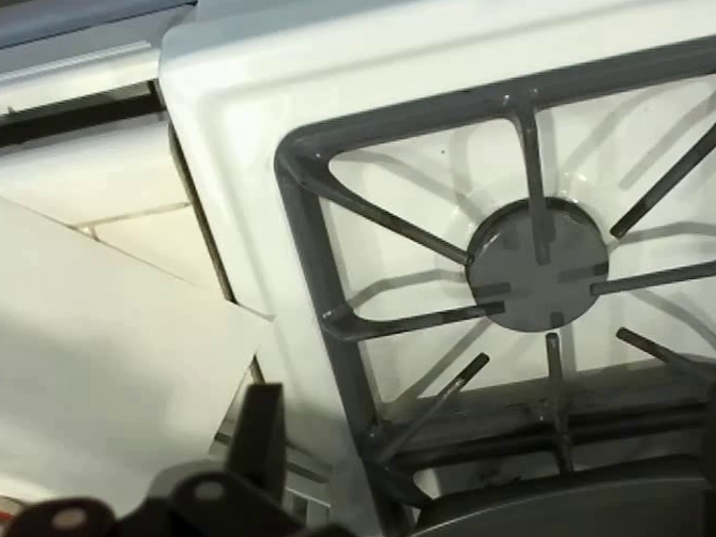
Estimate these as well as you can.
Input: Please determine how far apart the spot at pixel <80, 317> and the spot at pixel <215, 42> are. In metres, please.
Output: 0.171 m.
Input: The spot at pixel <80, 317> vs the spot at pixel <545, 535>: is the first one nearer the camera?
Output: Yes.
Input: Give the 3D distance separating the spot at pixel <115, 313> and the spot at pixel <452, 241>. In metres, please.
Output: 0.204 m.
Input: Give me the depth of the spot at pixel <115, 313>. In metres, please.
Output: 0.448 m.
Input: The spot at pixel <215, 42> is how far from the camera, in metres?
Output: 0.400 m.
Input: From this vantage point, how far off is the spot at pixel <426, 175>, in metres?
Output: 0.462 m.
